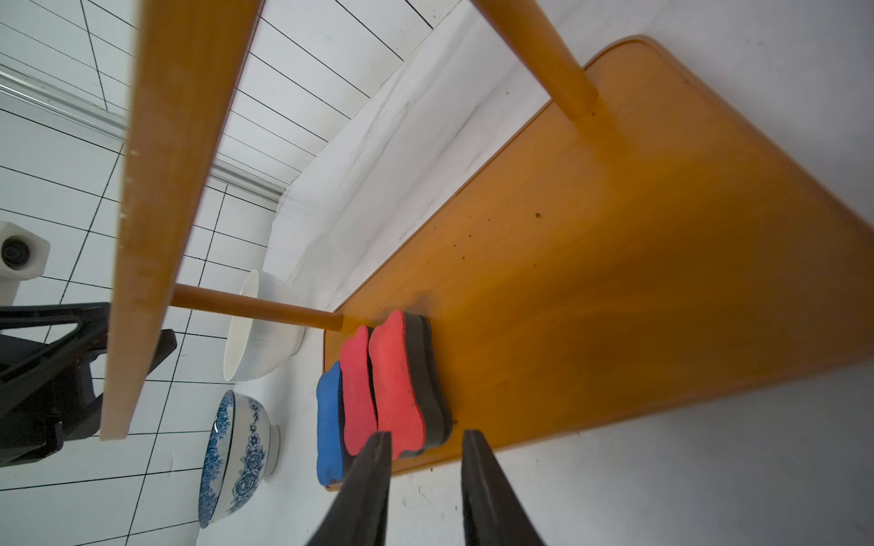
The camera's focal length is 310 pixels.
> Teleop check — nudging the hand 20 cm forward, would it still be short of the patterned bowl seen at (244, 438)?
Nope
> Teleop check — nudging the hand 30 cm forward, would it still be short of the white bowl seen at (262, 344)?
Nope
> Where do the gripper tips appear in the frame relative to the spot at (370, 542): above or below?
In the frame, the gripper tips are above the spot at (370, 542).
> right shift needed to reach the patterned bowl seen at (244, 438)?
Nope
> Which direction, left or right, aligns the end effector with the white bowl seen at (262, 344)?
Left, as far as I can tell.
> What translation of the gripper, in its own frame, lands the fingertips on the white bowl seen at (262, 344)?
In the gripper's own frame, the offset from the fingertips to the white bowl seen at (262, 344) is 17.1 cm to the left, 11.5 cm down and 18.9 cm forward.
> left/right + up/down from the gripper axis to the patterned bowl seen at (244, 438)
Move 18.0 cm to the left and 18.2 cm down.
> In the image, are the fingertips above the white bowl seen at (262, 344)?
Nope.
